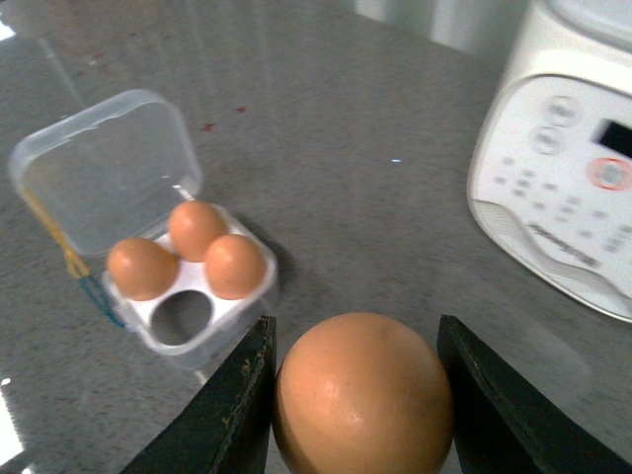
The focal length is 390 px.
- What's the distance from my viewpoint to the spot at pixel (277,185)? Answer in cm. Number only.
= 38.0
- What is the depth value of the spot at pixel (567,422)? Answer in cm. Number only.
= 6.5
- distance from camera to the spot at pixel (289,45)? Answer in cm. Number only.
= 56.7
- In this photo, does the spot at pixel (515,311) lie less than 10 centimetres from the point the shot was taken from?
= Nope.
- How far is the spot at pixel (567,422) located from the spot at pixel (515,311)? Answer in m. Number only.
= 0.231
